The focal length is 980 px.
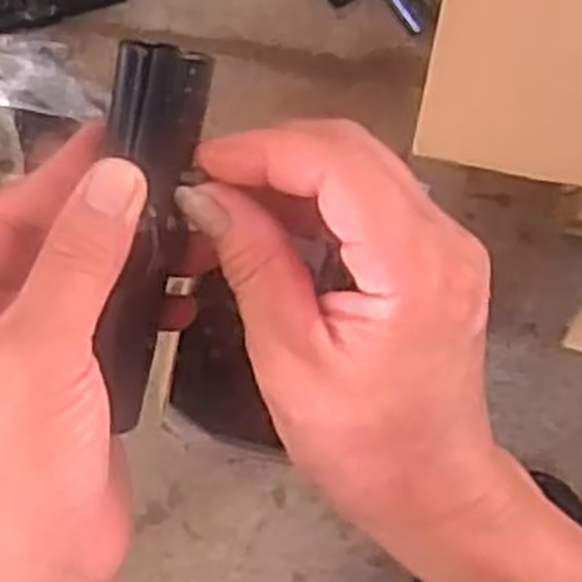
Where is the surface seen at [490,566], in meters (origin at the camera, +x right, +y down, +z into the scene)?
(0.059, 0.081, 0.314)

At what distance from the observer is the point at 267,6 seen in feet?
2.36

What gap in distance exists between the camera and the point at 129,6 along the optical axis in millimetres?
699

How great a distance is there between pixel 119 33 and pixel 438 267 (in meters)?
0.48

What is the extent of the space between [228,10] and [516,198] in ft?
0.84

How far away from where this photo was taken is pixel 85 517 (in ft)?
0.97

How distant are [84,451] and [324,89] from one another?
1.631 ft

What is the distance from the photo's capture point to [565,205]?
0.72m

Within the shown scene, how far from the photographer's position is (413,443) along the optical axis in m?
0.30

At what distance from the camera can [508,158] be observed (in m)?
0.59

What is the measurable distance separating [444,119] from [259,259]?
31.7cm

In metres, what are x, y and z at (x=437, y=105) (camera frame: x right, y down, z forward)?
(0.089, -0.114, 0.598)

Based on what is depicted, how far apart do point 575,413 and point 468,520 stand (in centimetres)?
44.6

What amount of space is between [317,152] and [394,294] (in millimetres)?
48

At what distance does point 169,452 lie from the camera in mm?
700

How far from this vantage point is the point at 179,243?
0.34 meters

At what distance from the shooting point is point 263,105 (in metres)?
0.72

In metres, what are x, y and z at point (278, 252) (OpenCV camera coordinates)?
(-0.004, -0.013, 0.311)
